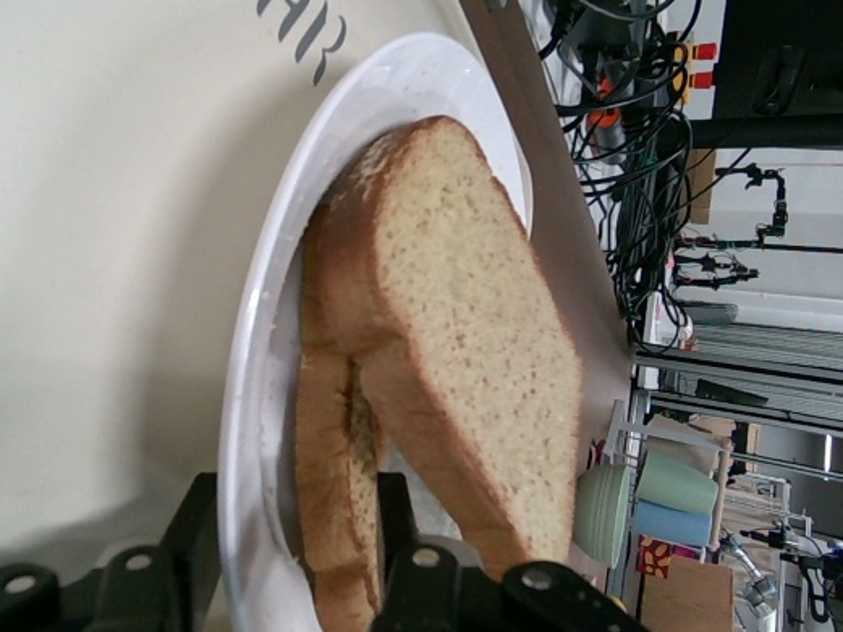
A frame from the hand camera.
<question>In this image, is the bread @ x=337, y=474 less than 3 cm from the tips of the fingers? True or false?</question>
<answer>True</answer>
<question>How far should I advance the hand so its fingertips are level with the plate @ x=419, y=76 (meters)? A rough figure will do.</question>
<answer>0.04 m</answer>
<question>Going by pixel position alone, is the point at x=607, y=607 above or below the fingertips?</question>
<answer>Below</answer>
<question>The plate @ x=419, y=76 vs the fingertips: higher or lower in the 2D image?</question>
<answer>Higher</answer>
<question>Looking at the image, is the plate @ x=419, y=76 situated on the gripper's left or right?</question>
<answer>Right</answer>
